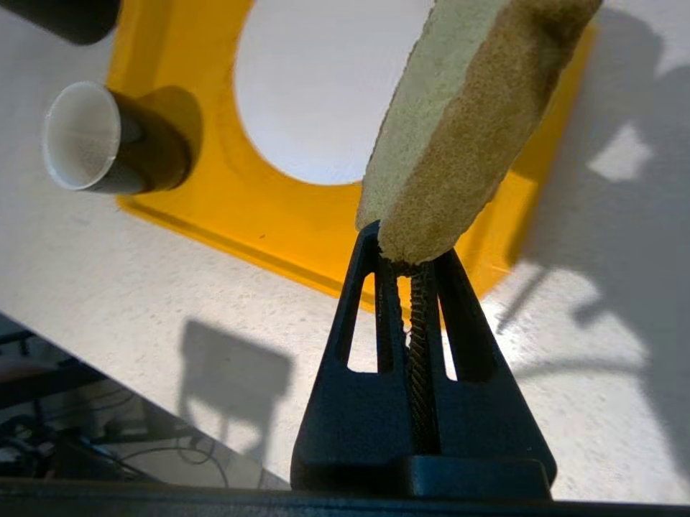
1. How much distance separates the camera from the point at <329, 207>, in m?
0.404 m
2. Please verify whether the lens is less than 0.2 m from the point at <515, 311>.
no
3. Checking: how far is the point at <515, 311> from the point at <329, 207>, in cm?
17.4 cm
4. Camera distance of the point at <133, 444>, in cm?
153.2 cm
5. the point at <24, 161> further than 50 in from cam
no
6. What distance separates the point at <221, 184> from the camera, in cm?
44.8 cm
